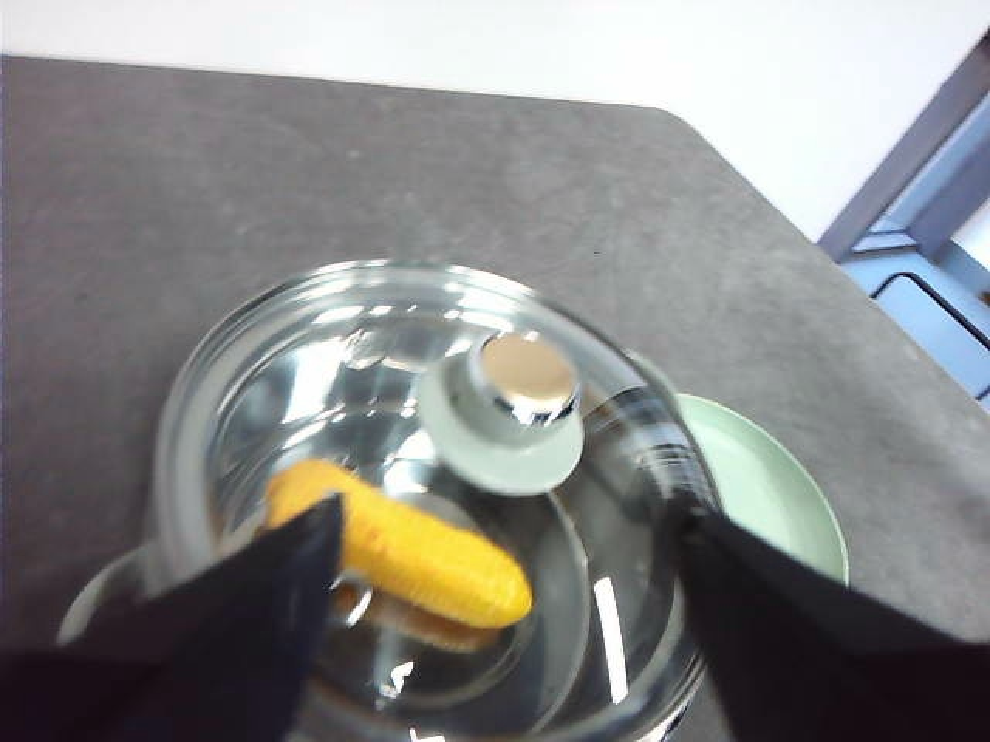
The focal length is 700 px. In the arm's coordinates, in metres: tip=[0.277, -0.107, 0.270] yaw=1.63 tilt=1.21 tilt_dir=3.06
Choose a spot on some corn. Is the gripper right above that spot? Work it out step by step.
Corn: at (410, 555)
Going straight down, the gripper lands: below the picture
Gap right in the picture ≈ 0.010 m
Gap up in the picture ≈ 0.088 m
Picture right, in the arm's axes = (cos(yaw), sin(yaw)) = (cos(1.63), sin(1.63)) = (-0.059, 0.998)
Picture up, in the arm's axes = (-sin(yaw), cos(yaw)) = (-0.998, -0.059)
Move = gap right × picture right + gap up × picture up = 0.010 × (-0.059, 0.998) + 0.088 × (-0.998, -0.059) = (-0.088, 0.005) m
New position = tip + move = (0.277, -0.107) + (-0.088, 0.005) = (0.189, -0.102) m
Distance to move = √((-0.088)² + 0.005²) = 0.088 m
Lined up (within 0.02 m)? 0.088 ≥ 0.02, so no
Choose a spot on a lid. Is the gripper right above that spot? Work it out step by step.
Lid: at (497, 416)
Going straight down, the gripper lands: below the picture
Gap right in the picture ≈ 0.021 m
Gap up in the picture ≈ 0.095 m
Picture right, in the arm's axes = (cos(yaw), sin(yaw)) = (cos(1.63), sin(1.63)) = (-0.059, 0.998)
Picture up, in the arm's axes = (-sin(yaw), cos(yaw)) = (-0.998, -0.059)
Move = gap right × picture right + gap up × picture up = 0.021 × (-0.059, 0.998) + 0.095 × (-0.998, -0.059) = (-0.096, 0.015) m
New position = tip + move = (0.277, -0.107) + (-0.096, 0.015) = (0.181, -0.092) m
Distance to move = √((-0.096)² + 0.015²) = 0.097 m
Lined up (within 0.02 m)? 0.097 ≥ 0.02, so no
